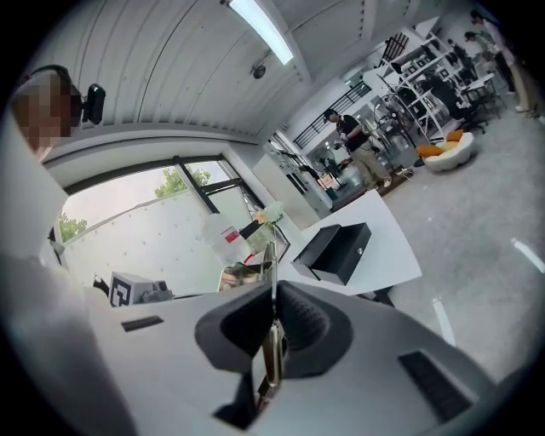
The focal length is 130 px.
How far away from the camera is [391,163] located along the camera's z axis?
7.496 ft

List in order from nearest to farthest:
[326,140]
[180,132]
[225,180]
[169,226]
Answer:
[169,226] → [180,132] → [225,180] → [326,140]

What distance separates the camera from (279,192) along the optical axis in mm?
2075

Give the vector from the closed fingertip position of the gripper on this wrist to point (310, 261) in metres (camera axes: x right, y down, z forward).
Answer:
(0.136, 0.111, 0.358)

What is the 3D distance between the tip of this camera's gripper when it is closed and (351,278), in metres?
0.349

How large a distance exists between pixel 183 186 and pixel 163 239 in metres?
0.800

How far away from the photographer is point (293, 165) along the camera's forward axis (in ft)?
8.081

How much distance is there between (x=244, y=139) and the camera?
2.546 meters

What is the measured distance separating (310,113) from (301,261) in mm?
7995

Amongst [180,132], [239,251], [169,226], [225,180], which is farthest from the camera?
[225,180]

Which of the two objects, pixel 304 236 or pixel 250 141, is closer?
pixel 304 236

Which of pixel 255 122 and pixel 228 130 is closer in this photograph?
pixel 228 130

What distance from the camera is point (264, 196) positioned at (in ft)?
7.294

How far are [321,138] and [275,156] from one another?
5859 millimetres

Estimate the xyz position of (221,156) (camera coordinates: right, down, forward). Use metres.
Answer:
(-1.078, -1.217, 2.278)

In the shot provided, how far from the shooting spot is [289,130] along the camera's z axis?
6.522m

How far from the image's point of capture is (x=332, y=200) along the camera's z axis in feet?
10.353

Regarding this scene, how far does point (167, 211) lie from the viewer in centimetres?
118.9

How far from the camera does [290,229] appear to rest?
0.807m

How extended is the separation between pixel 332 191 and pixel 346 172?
1685mm

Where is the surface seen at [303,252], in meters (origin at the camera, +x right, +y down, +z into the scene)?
(0.123, 0.158, 0.566)

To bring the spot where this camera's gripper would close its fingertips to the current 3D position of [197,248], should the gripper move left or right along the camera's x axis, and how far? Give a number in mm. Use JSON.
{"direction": "left", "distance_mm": 856}

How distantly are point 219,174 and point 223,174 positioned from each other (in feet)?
0.290

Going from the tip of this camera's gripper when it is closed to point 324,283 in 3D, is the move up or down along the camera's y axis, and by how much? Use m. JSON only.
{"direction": "down", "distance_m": 0.175}

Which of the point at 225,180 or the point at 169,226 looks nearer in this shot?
the point at 169,226

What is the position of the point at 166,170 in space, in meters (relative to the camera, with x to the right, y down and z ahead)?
(-1.505, -0.646, 1.381)

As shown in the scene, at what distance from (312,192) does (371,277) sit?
7.403 feet
